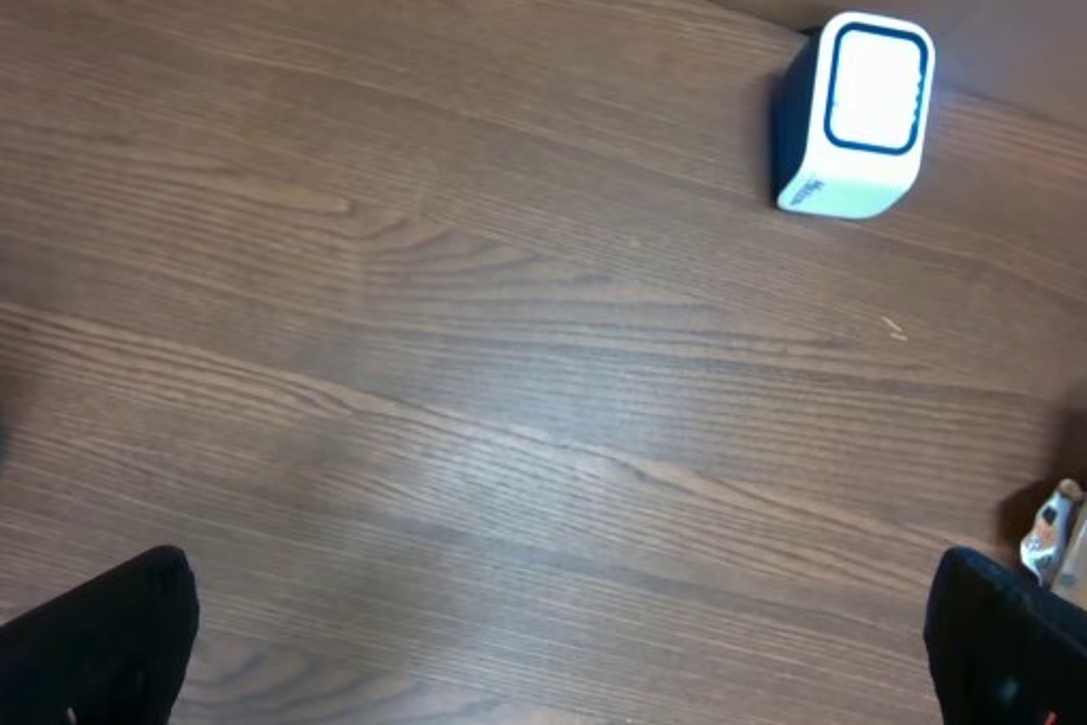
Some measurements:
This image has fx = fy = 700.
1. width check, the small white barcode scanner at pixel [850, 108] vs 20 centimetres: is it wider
Nope.
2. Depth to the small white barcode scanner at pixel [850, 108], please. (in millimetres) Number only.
477
